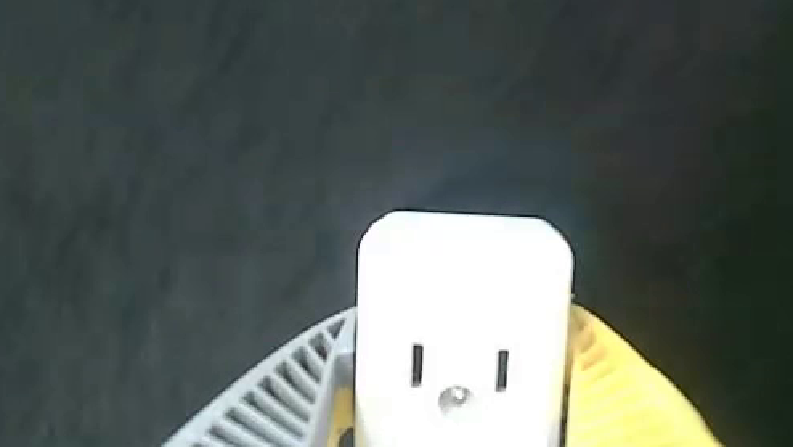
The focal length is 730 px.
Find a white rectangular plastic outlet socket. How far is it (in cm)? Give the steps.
Position in the image: (463, 409)
Edges: (355, 400), (562, 408)
Size in pixels = sqrt((562 - 355)**2 + (408 - 400)**2) = 207 px
True size ~ 3.0 cm
Depth = focal length * true size / size in pixels = 730 * 3.0 / 207 = 10.6 cm
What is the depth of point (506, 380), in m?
0.103
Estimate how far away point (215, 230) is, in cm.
12.8
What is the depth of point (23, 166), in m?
0.131
